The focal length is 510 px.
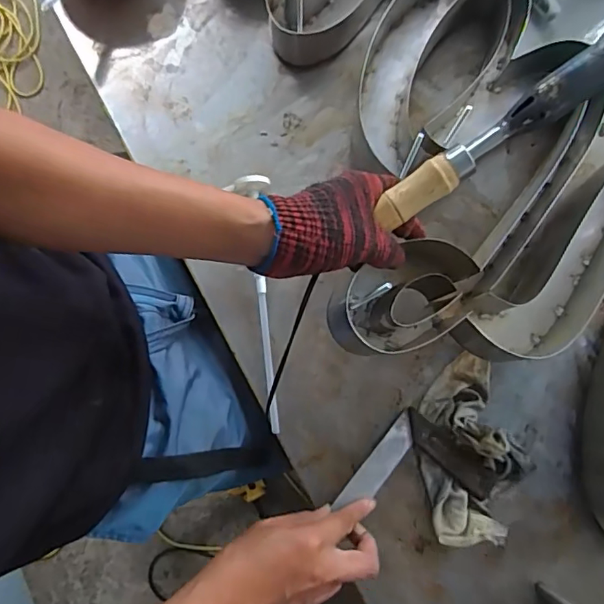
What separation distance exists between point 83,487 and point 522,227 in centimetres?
48.6

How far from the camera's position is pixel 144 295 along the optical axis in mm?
523

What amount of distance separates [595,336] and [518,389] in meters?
0.10

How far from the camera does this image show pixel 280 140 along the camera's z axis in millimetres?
597

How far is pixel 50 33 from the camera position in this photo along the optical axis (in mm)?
1472

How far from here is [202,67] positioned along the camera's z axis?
0.61m

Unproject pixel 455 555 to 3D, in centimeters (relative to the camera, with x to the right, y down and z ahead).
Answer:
(15.2, 25.2, 50.9)

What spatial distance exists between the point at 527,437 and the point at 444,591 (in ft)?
0.57

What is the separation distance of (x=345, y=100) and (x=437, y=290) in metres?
0.27

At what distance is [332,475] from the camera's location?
20.63 inches

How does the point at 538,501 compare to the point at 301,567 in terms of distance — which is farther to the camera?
the point at 538,501

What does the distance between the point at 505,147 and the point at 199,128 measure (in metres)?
0.36

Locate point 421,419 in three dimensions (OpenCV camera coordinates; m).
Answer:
(0.123, 0.121, 0.525)

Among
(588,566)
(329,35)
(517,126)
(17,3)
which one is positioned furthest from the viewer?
(17,3)

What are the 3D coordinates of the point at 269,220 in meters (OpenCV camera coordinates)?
(-0.023, -0.059, 0.369)

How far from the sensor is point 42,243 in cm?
36.5

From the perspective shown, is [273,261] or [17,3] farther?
[17,3]

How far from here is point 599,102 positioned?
0.51m

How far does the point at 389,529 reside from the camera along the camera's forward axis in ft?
1.70

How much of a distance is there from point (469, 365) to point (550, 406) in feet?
0.32

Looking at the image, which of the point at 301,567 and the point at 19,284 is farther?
the point at 301,567

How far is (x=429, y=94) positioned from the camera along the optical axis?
0.61 meters

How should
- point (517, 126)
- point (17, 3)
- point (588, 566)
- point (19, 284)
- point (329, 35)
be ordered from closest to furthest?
point (19, 284) < point (517, 126) < point (588, 566) < point (329, 35) < point (17, 3)
